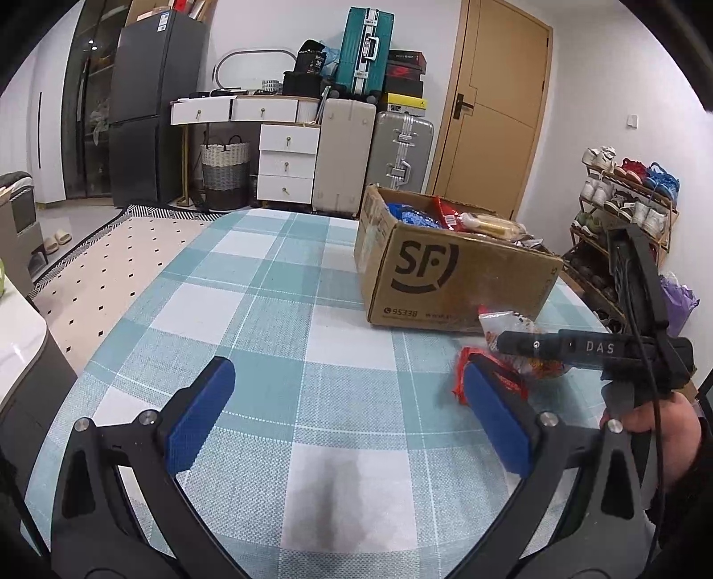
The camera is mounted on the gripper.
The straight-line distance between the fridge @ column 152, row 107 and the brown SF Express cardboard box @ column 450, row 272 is 2326 mm.
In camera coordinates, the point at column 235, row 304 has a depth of 278 mm.
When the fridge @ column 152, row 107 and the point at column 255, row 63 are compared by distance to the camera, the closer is the fridge @ column 152, row 107.
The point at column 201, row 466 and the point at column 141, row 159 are 2356 mm apart.
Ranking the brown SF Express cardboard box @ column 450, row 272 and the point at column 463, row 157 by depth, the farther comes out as the point at column 463, row 157.
